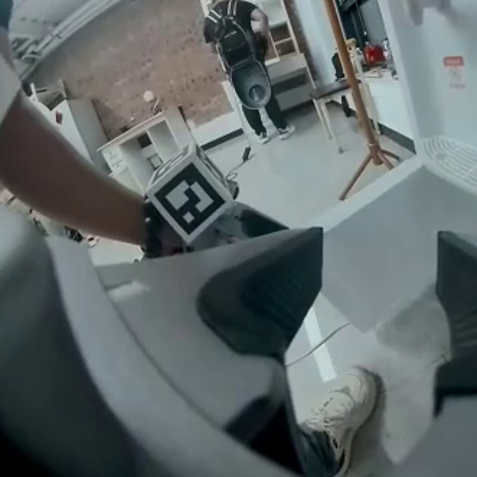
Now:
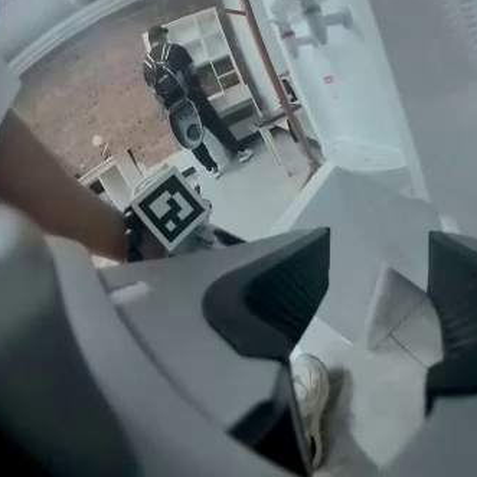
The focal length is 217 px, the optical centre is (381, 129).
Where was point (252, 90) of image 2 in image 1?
[308, 59]
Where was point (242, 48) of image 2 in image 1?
[300, 16]
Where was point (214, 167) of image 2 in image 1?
[262, 132]
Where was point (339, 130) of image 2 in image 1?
[445, 128]
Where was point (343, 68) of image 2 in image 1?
out of view
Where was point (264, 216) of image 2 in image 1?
[310, 193]
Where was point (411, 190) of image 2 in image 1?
out of view
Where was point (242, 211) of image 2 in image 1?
[288, 183]
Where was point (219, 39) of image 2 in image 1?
[277, 5]
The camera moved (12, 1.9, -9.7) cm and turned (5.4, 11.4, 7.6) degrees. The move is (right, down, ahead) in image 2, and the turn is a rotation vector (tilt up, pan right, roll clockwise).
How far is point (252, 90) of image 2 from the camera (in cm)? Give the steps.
In image 1: (308, 59)
Lens distortion: too large to triangulate
Depth ≈ 270.0 cm
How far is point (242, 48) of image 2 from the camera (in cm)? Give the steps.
In image 1: (300, 16)
Lens distortion: too large to triangulate
Depth ≈ 245.5 cm
